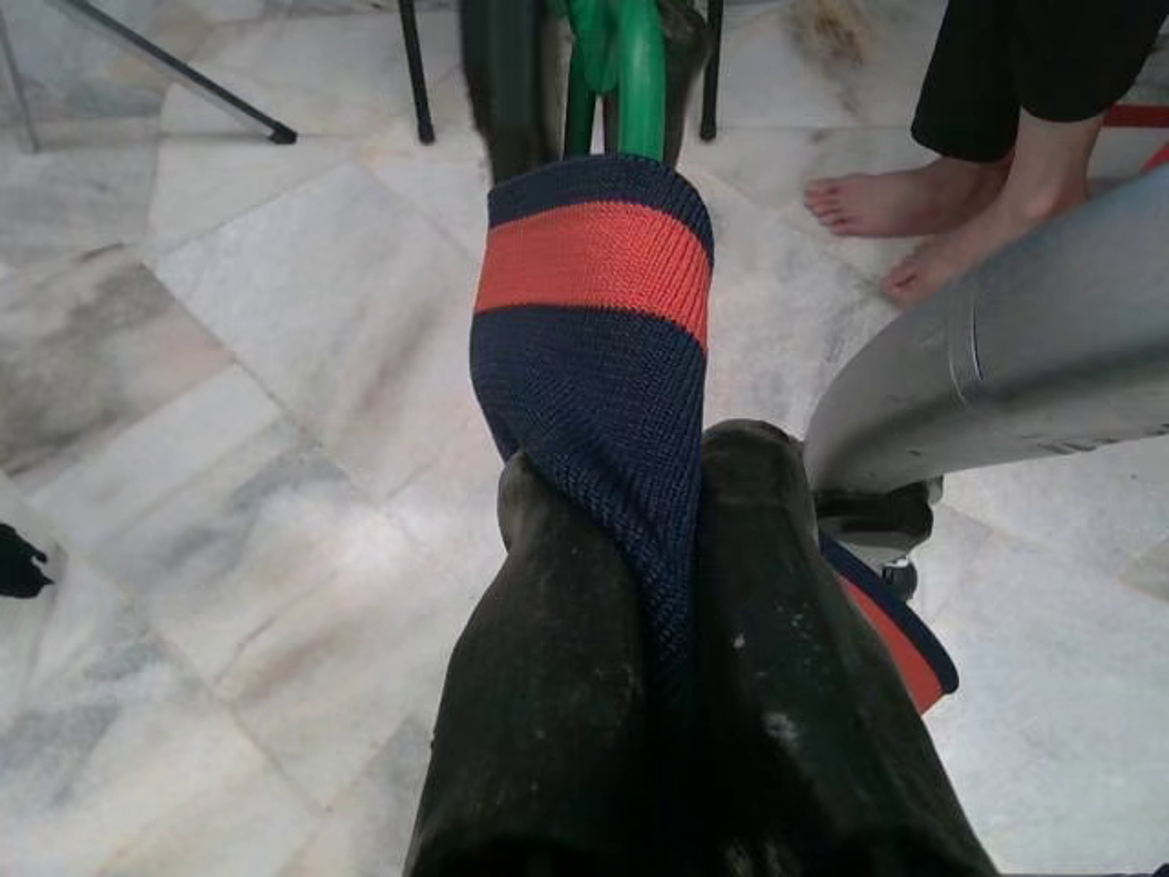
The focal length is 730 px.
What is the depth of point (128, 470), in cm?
91.5
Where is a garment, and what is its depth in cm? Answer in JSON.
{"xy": [1062, 59], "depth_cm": 62.0}
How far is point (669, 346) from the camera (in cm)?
7.6
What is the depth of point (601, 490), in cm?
6.9
